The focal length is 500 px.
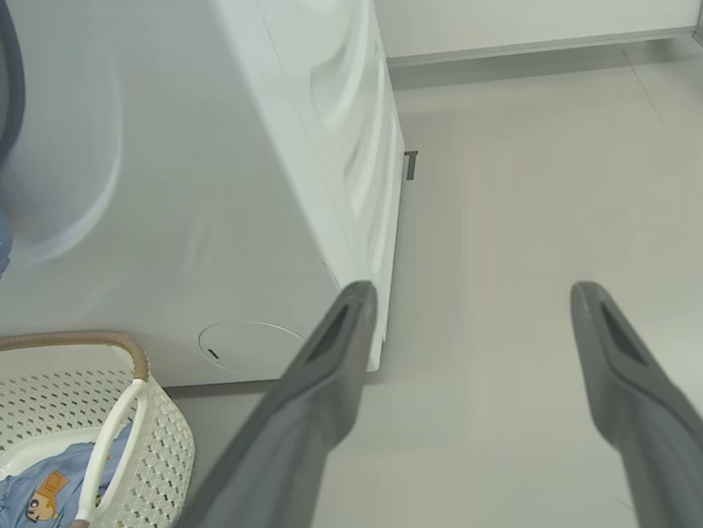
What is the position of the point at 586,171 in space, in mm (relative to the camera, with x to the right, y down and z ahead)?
(363, -145, 717)

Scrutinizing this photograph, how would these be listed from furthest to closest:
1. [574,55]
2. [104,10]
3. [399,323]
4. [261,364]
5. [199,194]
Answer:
[574,55] → [399,323] → [261,364] → [199,194] → [104,10]

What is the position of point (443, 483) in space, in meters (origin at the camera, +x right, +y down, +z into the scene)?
(0.086, 0.208, 0.466)

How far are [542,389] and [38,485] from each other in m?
0.501

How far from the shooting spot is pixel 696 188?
636mm

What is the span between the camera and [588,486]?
42.3 cm

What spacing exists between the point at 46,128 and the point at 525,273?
500 mm

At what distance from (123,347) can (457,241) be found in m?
0.409

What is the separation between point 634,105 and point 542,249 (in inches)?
15.80

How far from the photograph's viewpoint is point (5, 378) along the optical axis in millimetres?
567

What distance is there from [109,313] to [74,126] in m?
0.190

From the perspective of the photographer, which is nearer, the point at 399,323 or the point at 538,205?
the point at 399,323

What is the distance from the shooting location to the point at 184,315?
0.488 meters

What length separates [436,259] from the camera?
669 mm

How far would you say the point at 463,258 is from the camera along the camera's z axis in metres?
0.656

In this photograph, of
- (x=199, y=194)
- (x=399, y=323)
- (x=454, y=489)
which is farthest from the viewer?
(x=399, y=323)

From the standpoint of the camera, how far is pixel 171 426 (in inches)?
19.79

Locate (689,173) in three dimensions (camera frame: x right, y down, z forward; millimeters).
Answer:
(504, -137, 659)

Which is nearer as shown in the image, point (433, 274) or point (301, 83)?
point (301, 83)

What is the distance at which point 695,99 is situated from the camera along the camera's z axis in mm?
772

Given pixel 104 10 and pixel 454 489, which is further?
pixel 454 489

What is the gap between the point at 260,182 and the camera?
361 millimetres
